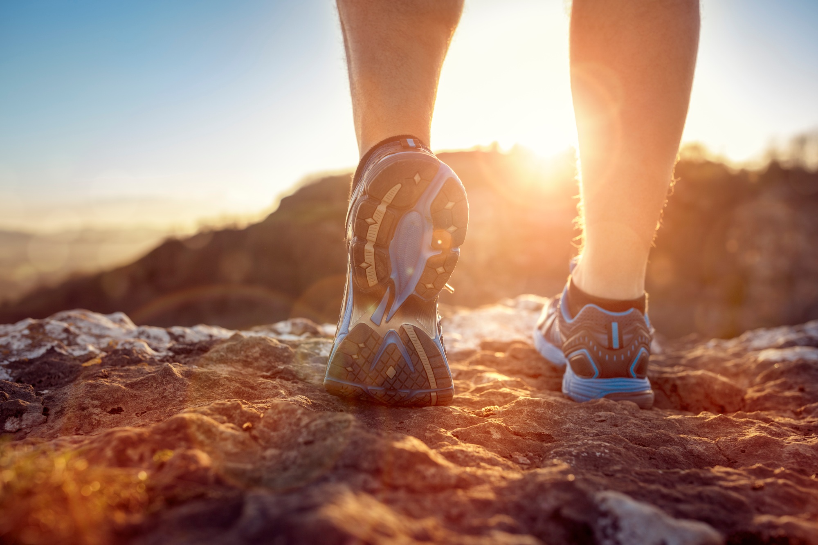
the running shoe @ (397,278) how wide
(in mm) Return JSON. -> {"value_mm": 88}
